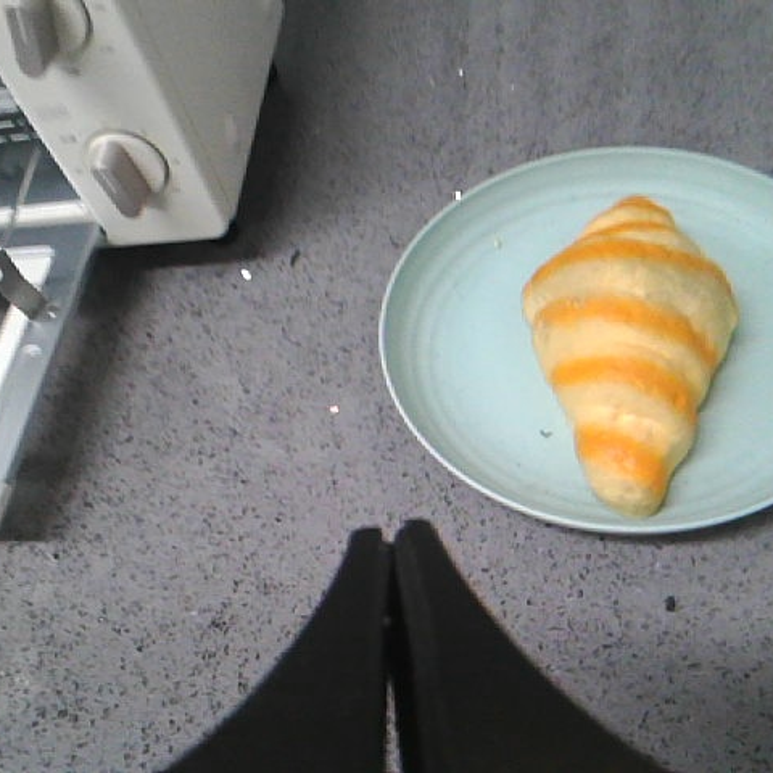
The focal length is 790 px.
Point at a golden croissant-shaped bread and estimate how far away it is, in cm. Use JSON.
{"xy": [633, 313], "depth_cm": 30.1}
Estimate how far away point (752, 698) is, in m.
0.261
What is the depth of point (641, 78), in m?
0.453
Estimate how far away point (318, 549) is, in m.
0.318
